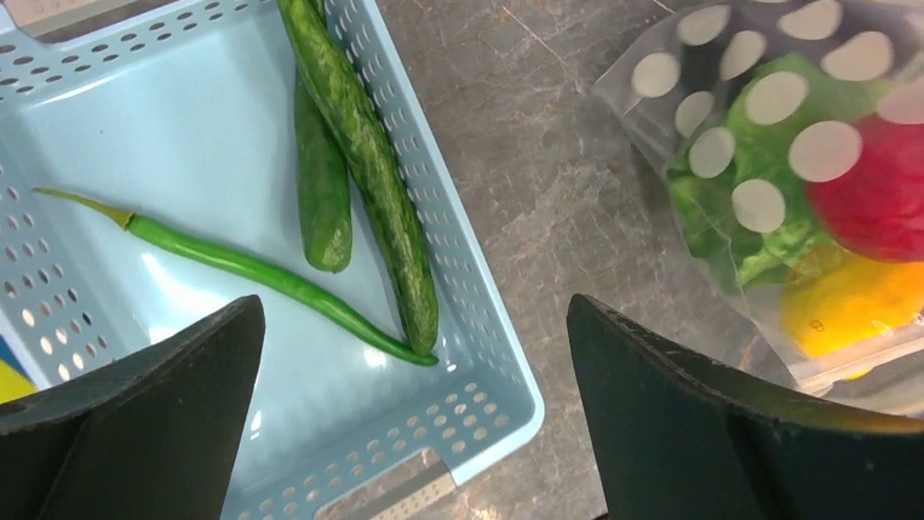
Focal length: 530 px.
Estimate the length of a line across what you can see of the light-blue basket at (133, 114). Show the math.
Actual size ~ 20.9 cm
Edges: (8, 340), (440, 156)
Size in the image = sqrt((440 - 8)**2 + (340 - 156)**2) = 470 px
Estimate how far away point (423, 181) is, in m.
0.29
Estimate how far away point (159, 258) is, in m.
0.31
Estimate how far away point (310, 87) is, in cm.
28.2
